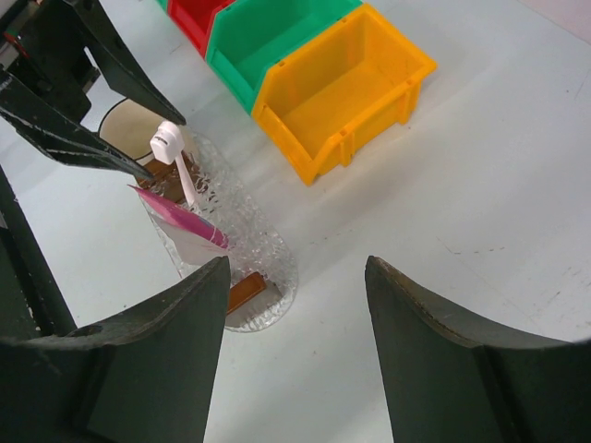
Given pixel (354, 101) and pixel (206, 13), the farther one from the lens is pixel (206, 13).
From the look of it, pixel (399, 163) is 16.7 in from the camera.
The estimated depth of pixel (132, 67) from the camera is 11.2 in.
From where the picture was taken, pixel (162, 145) is about 10.3 in away.
The estimated depth of pixel (160, 428) from the camera is 3.1 in.
Pixel (163, 135) sits 10.3 in from the camera.
